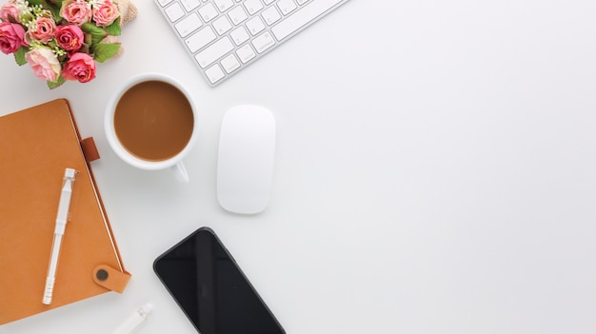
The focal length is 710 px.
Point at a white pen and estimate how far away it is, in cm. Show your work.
Pixel: (59, 231)
Endpoints: (46, 304), (70, 168)
Size in the image = sqrt((70 - 46)**2 + (304 - 168)**2) = 138 px
True size ~ 13.9 cm
Distance = focal length * true size / size in the image = 710 * 13.9 / 138 = 71.5 cm
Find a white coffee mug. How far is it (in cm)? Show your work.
Pixel: (134, 158)
Endpoints: (126, 81), (180, 181)
Size in the image = sqrt((180 - 126)**2 + (181 - 81)**2) = 114 px
True size ~ 10.8 cm
Distance = focal length * true size / size in the image = 710 * 10.8 / 114 = 67.3 cm
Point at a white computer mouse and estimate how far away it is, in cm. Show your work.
Pixel: (246, 159)
Endpoints: (242, 212), (250, 105)
Size in the image = sqrt((250 - 242)**2 + (212 - 105)**2) = 107 px
True size ~ 11.1 cm
Distance = focal length * true size / size in the image = 710 * 11.1 / 107 = 73.7 cm
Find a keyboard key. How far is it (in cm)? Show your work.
Pixel: (214, 51)
Endpoints: (198, 62), (230, 41)
Size in the image = sqrt((230 - 198)**2 + (62 - 41)**2) = 38 px
True size ~ 3.9 cm
Distance = focal length * true size / size in the image = 710 * 3.9 / 38 = 72.9 cm
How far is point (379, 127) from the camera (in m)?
0.751
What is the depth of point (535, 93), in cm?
76.1
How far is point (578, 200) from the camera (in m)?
0.775
